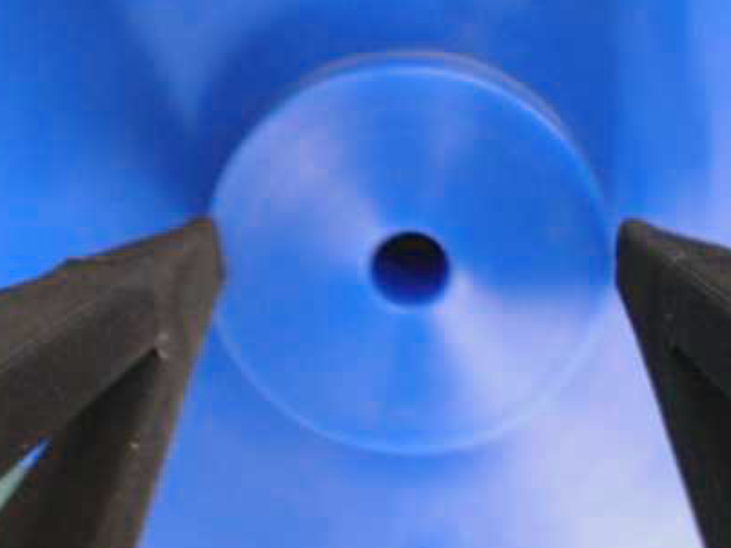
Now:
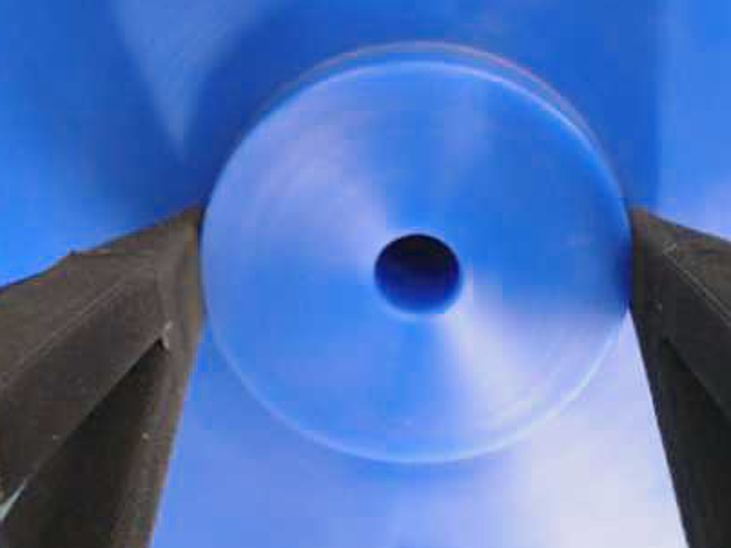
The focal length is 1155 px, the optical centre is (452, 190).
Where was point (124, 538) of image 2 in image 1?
on the gripper
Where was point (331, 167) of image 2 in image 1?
[313, 163]
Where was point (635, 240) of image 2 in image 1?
moved
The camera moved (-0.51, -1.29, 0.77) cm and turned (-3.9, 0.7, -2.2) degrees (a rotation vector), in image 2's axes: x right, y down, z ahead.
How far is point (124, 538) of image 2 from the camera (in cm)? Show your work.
Same point in image 1: it moves with the camera, so can't triangulate
Depth by eye ≈ 13.2 cm
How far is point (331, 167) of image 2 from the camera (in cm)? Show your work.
Same point in image 1: (313, 163)
Lens distortion: small
With the camera's turn undone = (313, 163) rotated by (3.9, -0.7, 2.2) degrees = (301, 78)
Shift in y = 78 - 167 = -89 px
Pixels from centre = 78 - 190 = -112 px
Depth = (focal length × move down - pixels from centre × move ahead) / shift = (1155 × (-1.29) - (-112) × 0.77) / (-89) = (-1489.95 - (-86.24)) / (-89) = -1403.71 / (-89) = 15.8 cm
